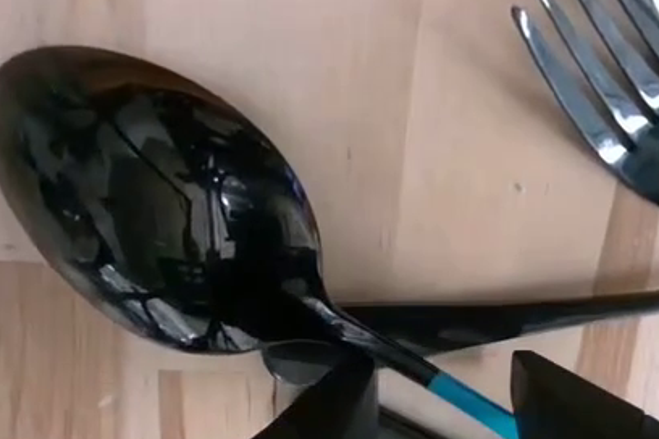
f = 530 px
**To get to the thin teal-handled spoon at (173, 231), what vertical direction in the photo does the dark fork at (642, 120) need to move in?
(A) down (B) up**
A

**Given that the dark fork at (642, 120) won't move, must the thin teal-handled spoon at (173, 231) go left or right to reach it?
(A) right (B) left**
A

